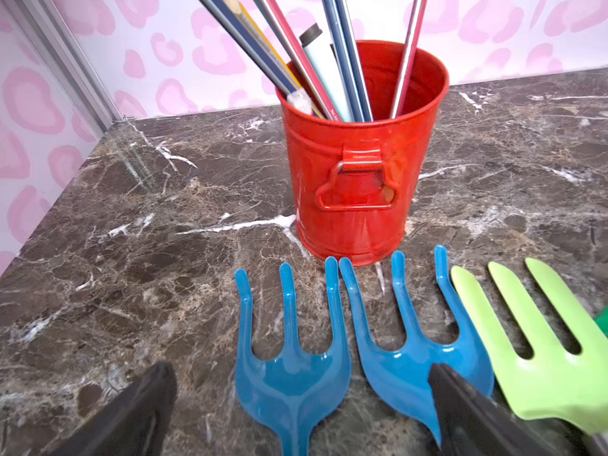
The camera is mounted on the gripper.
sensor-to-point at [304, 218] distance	7.7 inches
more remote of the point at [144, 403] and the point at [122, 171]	the point at [122, 171]
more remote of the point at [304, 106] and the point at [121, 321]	the point at [121, 321]
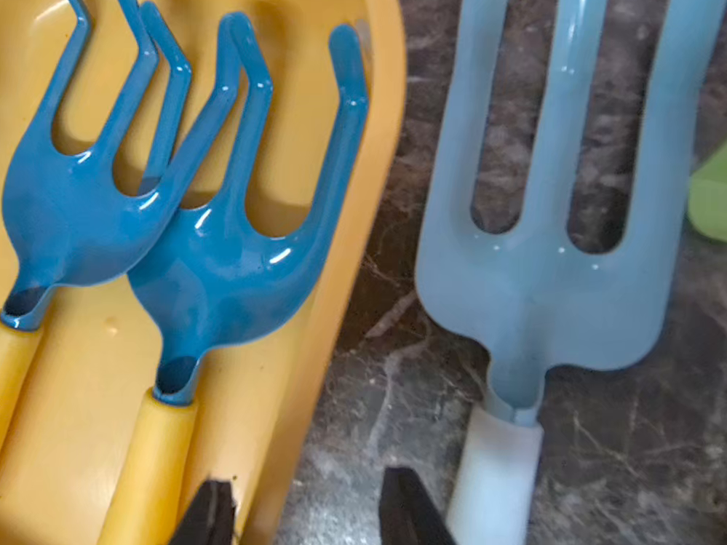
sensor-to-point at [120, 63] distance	6.1 inches
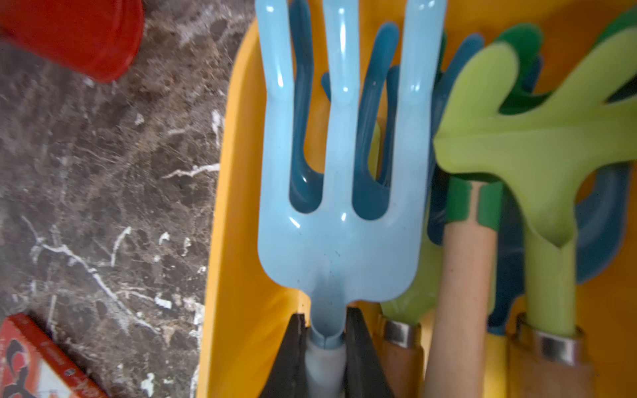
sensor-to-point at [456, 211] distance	3.6 inches
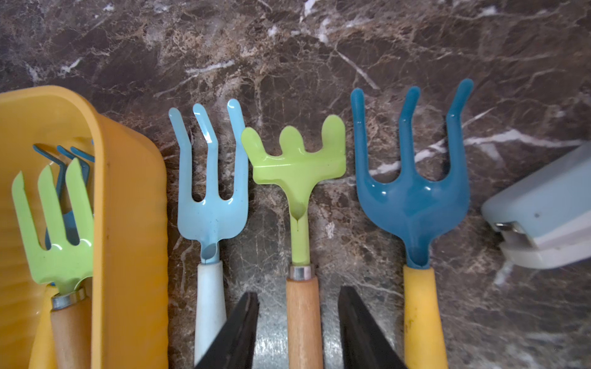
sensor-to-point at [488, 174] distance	5.7 inches
